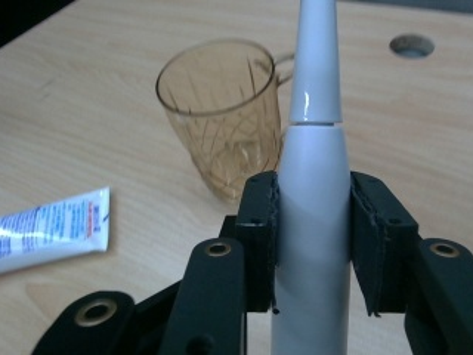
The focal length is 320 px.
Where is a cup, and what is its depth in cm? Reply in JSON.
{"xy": [219, 80], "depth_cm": 24.1}
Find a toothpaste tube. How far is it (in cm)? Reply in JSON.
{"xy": [58, 231], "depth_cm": 24.1}
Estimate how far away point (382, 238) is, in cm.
7.6
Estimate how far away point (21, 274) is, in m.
0.245
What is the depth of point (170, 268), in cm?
23.4
